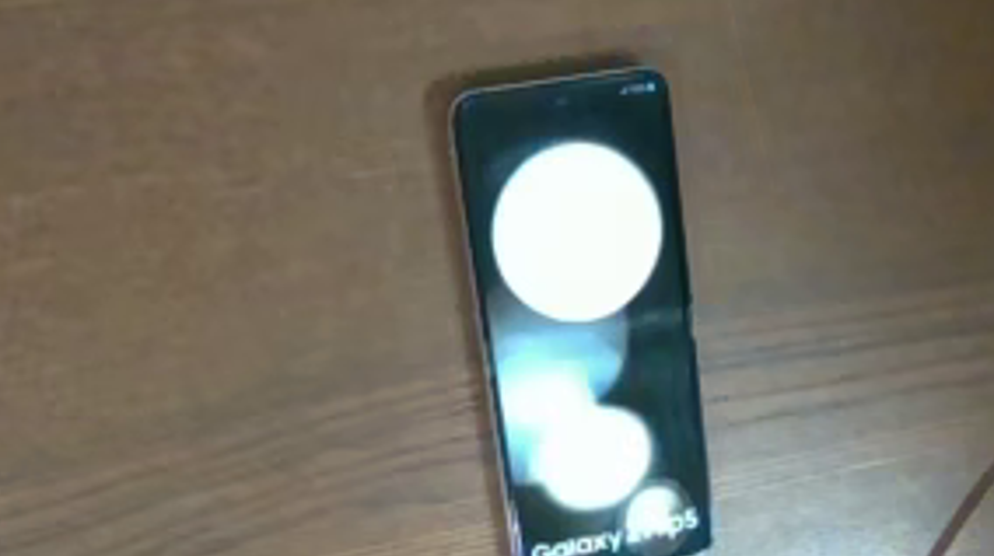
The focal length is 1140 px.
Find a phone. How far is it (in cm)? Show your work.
Pixel: (561, 145)
Edges: (486, 344), (691, 317)
Apparent size = √((691 − 486)² + (344 − 317)²) = 207 px
True size ≈ 6.9 cm
Depth = focal length × true size ÷ apparent size = 1140 × 6.9 ÷ 207 = 38.0 cm
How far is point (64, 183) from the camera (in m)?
0.324
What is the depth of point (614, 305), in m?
0.367
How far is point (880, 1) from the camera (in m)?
0.379
